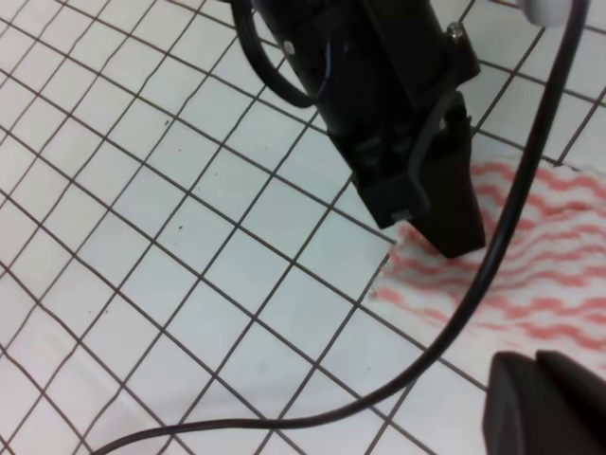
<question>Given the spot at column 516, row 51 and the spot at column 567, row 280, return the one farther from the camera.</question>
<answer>The spot at column 516, row 51.</answer>
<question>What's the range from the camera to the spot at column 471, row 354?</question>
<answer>277 millimetres.</answer>
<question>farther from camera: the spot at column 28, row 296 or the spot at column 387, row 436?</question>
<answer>The spot at column 28, row 296.</answer>
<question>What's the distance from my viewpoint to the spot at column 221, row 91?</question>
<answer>397 millimetres.</answer>
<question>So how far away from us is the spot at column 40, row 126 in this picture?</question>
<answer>448 millimetres.</answer>
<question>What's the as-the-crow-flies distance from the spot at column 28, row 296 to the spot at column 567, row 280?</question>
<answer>334 millimetres.</answer>
